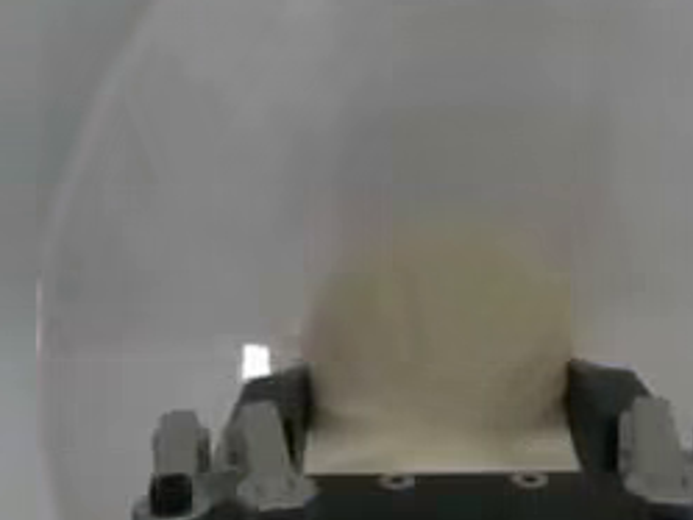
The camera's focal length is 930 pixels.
Judging from the image, how far is the point at (x=519, y=104) from the point at (x=424, y=68) (centimeters)? No need to be exact. Answer: 3 cm
How much distance lies between the point at (x=552, y=307) and the point at (x=424, y=73), point to point (centimeters)? No need to be exact. Answer: 7 cm
Quick one: depth of the point at (x=243, y=9) (centimeters)? No need to be exact. Answer: 23 cm
Checking: how far is the point at (x=602, y=318) from the point at (x=243, y=9) (centimeters)? No need to be exact. Answer: 13 cm
